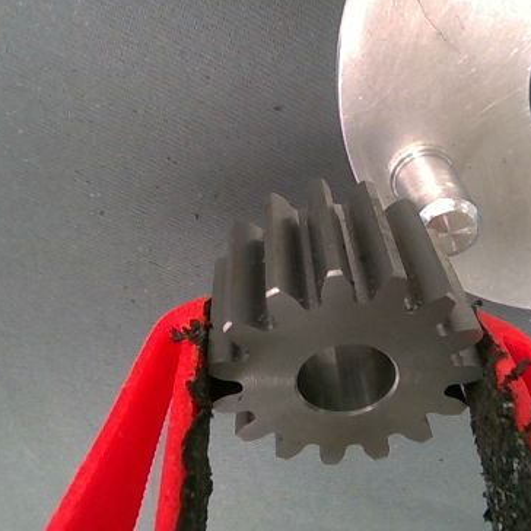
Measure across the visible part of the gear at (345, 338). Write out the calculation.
Real size ≈ 4.0 cm
Endpoints: (345, 206), (345, 450)
Apparent size = 450 - 206 = 244 px
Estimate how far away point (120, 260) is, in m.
0.162
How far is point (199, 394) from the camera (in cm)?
7.6
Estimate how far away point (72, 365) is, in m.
0.181
